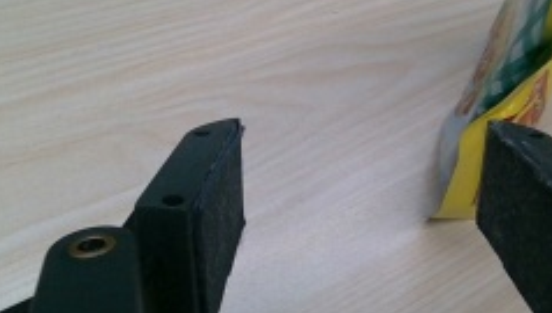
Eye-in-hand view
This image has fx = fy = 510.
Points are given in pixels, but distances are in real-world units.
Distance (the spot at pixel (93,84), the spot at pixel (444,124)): 14.5 cm
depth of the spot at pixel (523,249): 9.0 cm
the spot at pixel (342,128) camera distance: 20.4 cm
